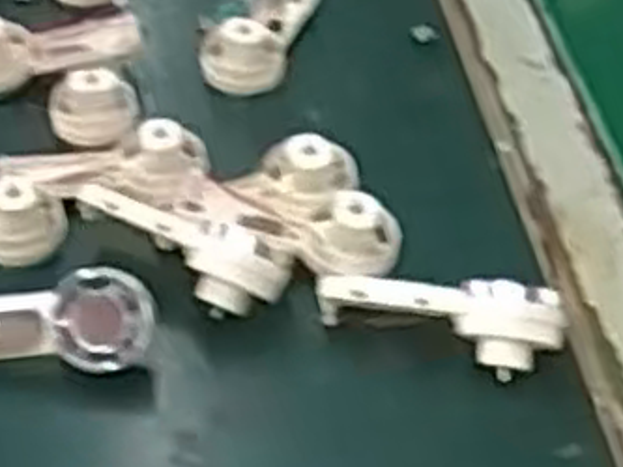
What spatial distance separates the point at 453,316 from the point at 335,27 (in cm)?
22.8

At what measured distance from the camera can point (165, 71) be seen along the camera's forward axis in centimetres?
66.9

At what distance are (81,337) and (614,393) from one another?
20.7 cm

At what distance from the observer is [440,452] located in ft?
1.68

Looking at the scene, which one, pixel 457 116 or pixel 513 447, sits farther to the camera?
pixel 457 116

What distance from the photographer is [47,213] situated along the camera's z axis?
56.5 cm

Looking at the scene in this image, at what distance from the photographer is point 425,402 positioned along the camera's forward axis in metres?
0.53

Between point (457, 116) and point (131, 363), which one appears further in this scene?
point (457, 116)

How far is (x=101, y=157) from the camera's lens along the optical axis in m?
0.60

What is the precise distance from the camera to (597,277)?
57.3 cm

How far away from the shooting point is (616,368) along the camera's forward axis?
0.54 metres

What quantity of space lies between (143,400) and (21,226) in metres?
0.10

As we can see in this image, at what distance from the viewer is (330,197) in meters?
0.57

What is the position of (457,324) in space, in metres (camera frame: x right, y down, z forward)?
(0.056, 0.035, 0.525)

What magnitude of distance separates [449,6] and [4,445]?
1.152ft

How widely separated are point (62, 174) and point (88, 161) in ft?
0.04

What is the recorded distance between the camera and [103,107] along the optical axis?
614mm

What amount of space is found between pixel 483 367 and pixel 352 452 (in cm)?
6.3

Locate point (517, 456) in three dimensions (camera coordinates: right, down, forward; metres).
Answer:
(0.076, 0.083, 0.511)

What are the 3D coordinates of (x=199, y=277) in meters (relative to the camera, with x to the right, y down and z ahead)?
(-0.046, 0.018, 0.538)
